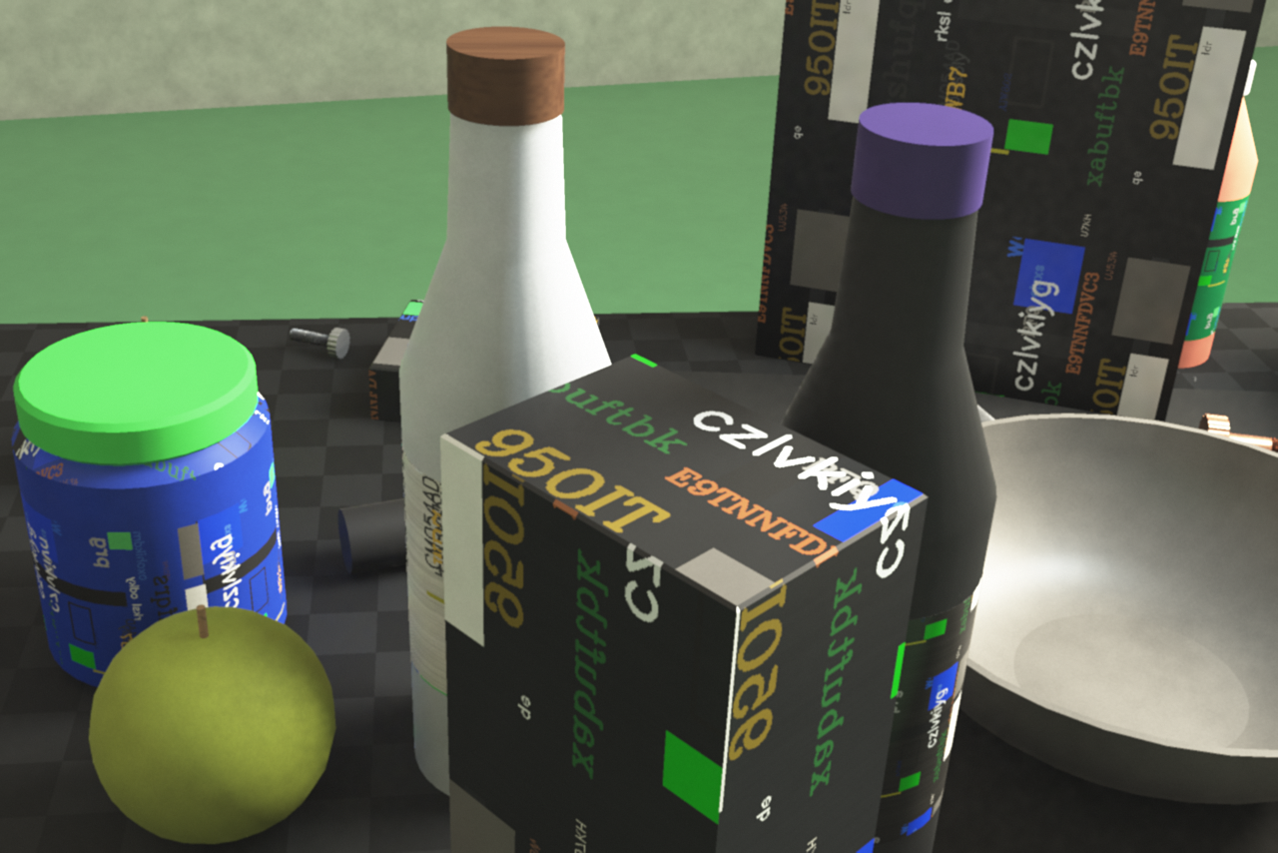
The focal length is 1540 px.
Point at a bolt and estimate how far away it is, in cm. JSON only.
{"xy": [330, 342], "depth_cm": 72.7}
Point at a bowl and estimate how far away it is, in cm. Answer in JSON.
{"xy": [1131, 606], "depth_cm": 57.5}
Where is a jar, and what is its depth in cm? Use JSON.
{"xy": [145, 484], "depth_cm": 47.0}
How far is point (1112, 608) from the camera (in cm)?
57.4
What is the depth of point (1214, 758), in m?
0.428
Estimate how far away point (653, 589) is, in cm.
30.2
